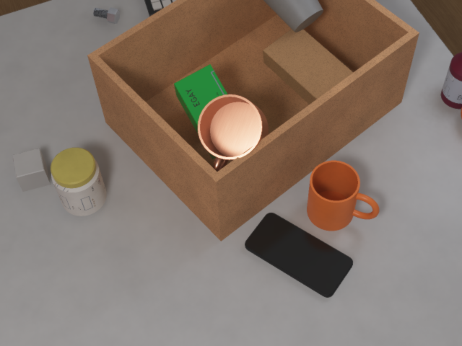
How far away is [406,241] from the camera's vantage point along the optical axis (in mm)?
1171

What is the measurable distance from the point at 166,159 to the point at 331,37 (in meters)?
0.394

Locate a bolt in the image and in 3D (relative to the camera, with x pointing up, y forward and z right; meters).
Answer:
[107,14], at (0.288, 1.412, -0.223)

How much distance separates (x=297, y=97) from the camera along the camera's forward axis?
1.321 meters

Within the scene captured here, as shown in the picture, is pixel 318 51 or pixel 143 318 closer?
pixel 143 318

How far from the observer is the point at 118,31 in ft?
4.656

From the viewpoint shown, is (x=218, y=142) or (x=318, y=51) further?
(x=318, y=51)

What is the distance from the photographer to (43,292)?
1.142 m

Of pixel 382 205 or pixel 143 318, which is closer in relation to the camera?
pixel 143 318

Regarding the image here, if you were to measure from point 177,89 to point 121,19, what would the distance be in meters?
0.335

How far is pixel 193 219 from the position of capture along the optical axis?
1202mm

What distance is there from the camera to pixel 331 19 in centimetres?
131.3

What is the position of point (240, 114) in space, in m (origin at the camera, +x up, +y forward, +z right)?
(0.086, 1.131, 0.014)

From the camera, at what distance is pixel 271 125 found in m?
1.291

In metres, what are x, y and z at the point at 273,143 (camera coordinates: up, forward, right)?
(0.041, 1.080, 0.060)

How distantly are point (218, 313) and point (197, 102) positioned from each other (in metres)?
0.312

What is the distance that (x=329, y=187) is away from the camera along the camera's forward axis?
120.9 cm

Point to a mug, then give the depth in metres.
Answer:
(336, 187), 1.208 metres

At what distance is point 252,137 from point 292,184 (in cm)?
13.6
